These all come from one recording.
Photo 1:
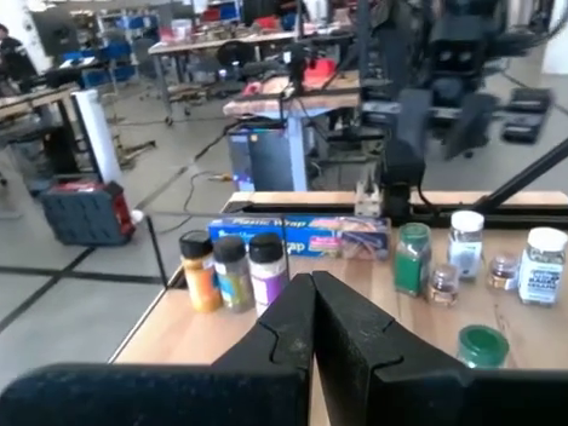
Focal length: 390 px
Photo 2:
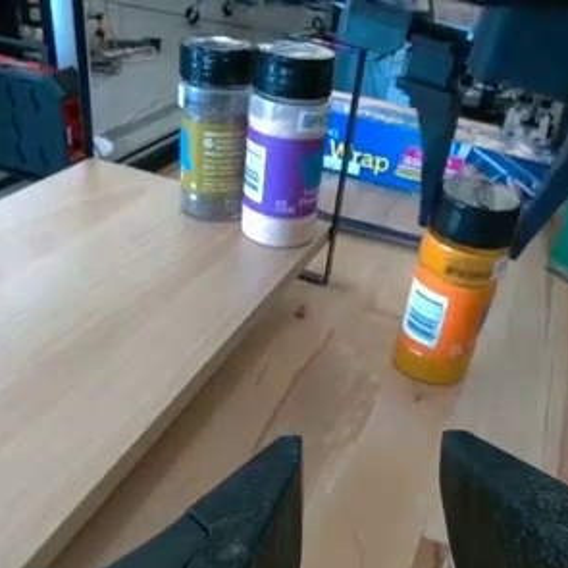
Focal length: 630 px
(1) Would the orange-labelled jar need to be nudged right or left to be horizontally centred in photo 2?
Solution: left
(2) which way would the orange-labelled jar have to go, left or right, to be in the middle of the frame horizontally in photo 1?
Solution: right
